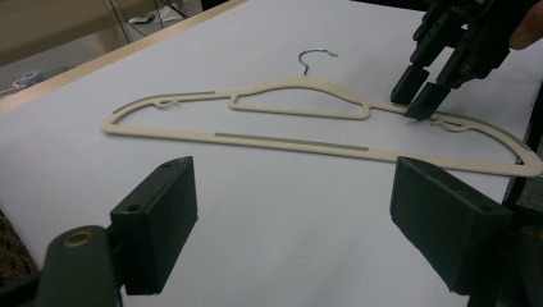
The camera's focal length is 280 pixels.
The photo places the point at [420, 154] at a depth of 25 cm.
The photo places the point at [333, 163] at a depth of 25 cm.
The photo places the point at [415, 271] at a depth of 18 cm.
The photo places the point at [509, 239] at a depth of 6 cm.
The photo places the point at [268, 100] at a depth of 33 cm.
